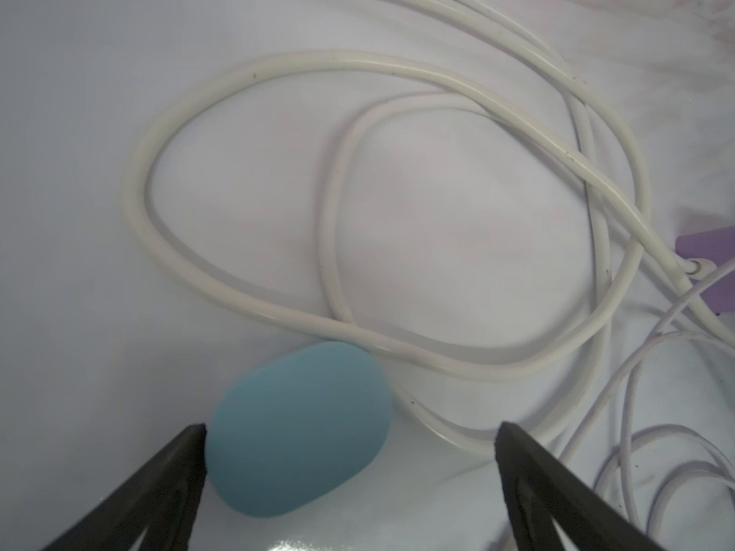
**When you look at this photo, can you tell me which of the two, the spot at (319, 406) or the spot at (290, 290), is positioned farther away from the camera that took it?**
the spot at (290, 290)

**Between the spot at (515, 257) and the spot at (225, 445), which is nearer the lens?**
the spot at (225, 445)

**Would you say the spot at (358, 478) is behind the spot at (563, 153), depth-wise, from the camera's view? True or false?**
false

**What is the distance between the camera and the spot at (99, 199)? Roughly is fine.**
approx. 104 mm

